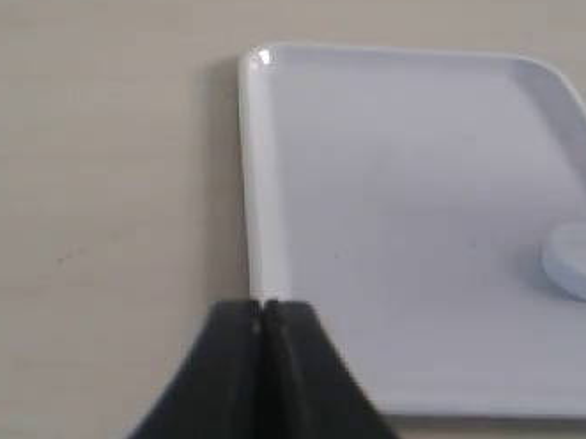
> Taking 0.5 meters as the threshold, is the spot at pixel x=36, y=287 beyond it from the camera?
no
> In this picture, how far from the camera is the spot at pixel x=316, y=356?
~0.101 meters
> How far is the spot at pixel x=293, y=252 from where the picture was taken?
~0.378 meters
